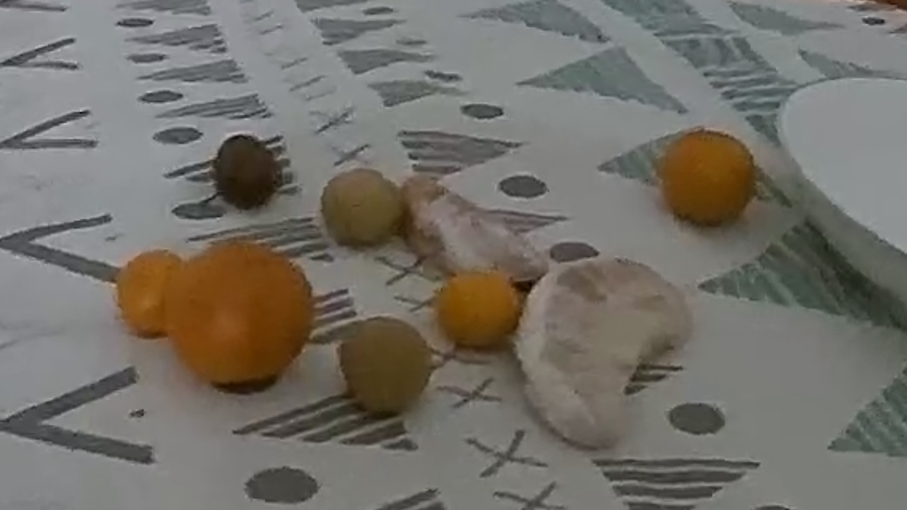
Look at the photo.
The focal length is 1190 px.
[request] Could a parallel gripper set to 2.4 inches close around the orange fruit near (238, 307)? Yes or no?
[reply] Yes.
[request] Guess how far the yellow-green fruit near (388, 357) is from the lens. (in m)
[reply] 0.337
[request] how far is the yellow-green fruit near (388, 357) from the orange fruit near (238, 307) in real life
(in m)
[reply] 0.045
